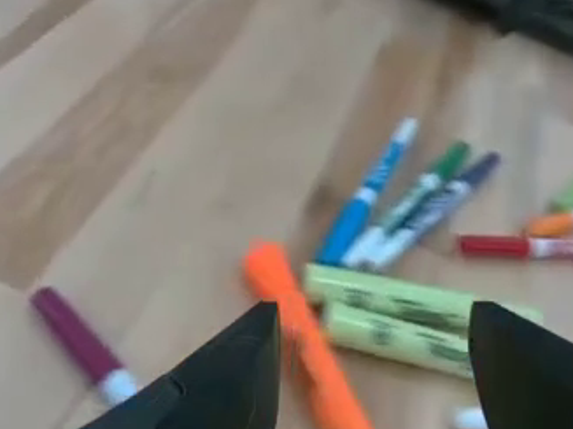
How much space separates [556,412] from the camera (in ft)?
0.234

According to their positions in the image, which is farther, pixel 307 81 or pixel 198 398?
pixel 307 81

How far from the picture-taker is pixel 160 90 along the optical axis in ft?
1.076

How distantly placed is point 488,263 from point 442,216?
3.7 cm

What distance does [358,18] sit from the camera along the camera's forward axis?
1.419ft

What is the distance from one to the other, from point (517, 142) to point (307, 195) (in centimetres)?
17.3

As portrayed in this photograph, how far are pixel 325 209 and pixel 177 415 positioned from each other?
0.793ft

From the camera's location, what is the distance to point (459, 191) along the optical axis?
1.060 ft

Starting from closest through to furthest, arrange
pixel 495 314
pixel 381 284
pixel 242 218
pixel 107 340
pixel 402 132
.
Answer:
pixel 495 314 → pixel 107 340 → pixel 381 284 → pixel 242 218 → pixel 402 132

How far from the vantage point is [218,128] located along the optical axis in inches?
12.62

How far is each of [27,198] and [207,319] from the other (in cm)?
9.9

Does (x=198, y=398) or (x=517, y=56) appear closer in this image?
(x=198, y=398)

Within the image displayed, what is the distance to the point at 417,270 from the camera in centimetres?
29.2

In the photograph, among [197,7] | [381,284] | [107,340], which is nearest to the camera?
[107,340]

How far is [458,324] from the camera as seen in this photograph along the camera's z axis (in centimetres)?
26.4

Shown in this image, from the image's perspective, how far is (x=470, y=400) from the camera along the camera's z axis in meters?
0.252

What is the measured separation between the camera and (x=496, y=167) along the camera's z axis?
0.362 m

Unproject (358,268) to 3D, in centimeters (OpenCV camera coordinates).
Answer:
(3.6, 2.7, 28.2)

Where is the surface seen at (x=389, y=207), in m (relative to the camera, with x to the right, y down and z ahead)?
(0.058, -0.004, 0.314)

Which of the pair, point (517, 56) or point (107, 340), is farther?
point (517, 56)

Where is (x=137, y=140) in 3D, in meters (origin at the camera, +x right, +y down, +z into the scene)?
(-0.076, -0.038, 0.300)

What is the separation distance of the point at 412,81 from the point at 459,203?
0.111 meters

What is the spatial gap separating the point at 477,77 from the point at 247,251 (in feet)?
0.827
